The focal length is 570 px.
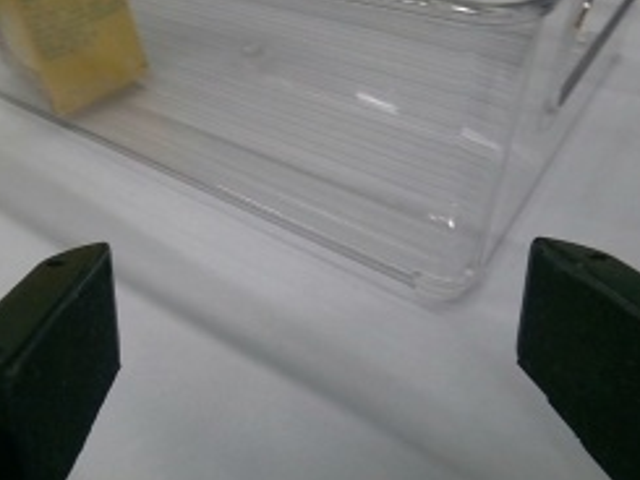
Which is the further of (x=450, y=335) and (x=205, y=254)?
(x=205, y=254)

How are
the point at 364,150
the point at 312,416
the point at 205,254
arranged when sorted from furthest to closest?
the point at 364,150, the point at 205,254, the point at 312,416

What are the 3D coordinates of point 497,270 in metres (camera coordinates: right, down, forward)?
(0.049, 0.008, 0.162)

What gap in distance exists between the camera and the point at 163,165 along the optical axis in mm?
197

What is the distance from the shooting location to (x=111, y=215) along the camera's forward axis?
0.601ft

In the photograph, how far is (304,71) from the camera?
0.776 feet

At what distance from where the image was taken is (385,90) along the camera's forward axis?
22.4cm

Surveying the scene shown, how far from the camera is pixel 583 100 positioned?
8.51 inches

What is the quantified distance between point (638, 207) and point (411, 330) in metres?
0.087

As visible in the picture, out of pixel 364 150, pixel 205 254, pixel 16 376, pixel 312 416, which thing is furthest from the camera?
pixel 364 150

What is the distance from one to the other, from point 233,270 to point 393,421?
0.062 meters

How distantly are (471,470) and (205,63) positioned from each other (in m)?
0.193

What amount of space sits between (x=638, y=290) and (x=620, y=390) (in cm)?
1.4

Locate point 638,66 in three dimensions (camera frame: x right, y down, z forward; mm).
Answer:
(122, -67, 228)

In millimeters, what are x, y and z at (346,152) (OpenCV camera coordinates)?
(9, -31, 199)

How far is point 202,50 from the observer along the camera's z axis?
0.251m

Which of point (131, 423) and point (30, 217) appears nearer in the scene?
point (131, 423)

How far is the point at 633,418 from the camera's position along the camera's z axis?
0.253 ft

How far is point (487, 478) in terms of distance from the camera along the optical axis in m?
0.122

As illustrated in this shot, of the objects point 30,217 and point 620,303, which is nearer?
point 620,303

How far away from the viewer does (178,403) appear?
0.446ft

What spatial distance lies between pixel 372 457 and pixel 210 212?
0.306ft

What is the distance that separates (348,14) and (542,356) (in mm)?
213
